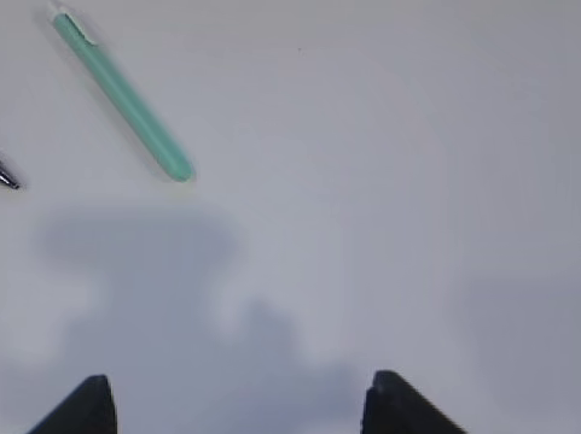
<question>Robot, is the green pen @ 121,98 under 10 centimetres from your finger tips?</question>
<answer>No</answer>
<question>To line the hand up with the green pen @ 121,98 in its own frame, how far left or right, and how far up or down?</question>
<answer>Left 5.5 centimetres and up 2.5 centimetres</answer>
